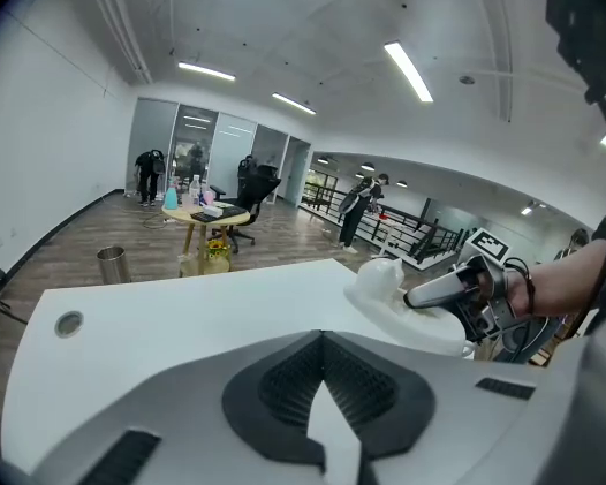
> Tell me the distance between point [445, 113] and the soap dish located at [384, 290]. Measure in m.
They're about 4.317 meters apart.
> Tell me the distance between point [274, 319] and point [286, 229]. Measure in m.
They're about 3.155 meters apart.
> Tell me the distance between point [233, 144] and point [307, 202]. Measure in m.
They're about 2.902 meters apart.
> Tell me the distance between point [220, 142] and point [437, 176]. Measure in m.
They're about 6.512 meters apart.
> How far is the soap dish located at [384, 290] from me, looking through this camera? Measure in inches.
About 6.8 inches from the camera.
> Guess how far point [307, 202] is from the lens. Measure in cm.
About 586.8 centimeters.
